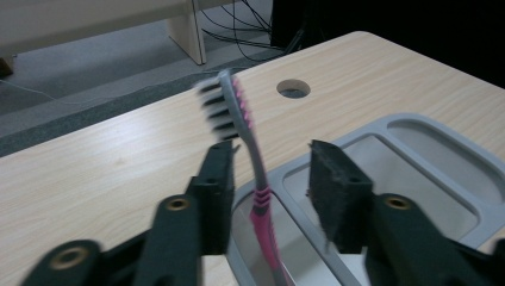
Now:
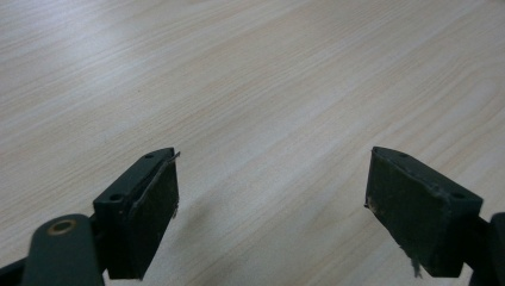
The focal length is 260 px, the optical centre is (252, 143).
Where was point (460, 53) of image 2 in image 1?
out of view
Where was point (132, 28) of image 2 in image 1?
out of view
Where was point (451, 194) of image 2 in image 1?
on the gripper
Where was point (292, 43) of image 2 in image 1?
out of view
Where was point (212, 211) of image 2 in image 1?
out of view
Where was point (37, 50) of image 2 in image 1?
out of view
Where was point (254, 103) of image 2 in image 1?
out of view
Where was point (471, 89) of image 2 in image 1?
out of view
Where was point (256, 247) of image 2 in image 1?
out of view
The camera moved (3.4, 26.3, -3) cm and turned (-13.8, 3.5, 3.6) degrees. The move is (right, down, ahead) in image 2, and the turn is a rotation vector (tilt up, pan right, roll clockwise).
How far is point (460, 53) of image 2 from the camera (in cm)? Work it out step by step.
Match in image 1: out of view, so can't triangulate
Depth ≈ 17.4 cm
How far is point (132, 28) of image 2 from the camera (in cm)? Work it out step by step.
Match in image 1: out of view, so can't triangulate
Depth ≈ 18.2 cm
